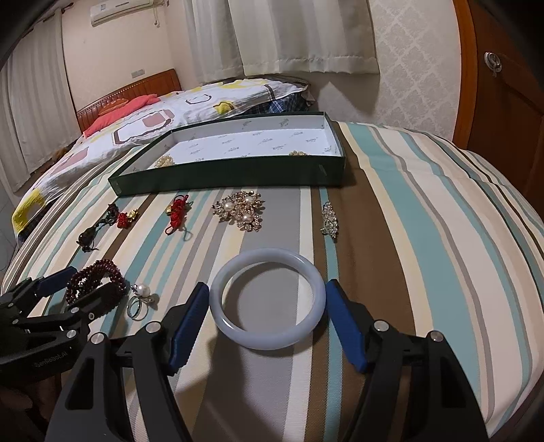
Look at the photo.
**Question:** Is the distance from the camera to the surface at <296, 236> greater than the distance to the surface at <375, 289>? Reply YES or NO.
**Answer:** YES

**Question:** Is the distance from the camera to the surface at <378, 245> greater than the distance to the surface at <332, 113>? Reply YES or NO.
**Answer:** NO

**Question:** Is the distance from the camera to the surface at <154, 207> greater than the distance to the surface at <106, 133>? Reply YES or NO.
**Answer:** NO

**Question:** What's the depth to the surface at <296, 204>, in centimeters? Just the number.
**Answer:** 19

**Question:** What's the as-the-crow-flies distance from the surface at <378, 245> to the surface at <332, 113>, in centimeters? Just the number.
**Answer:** 95

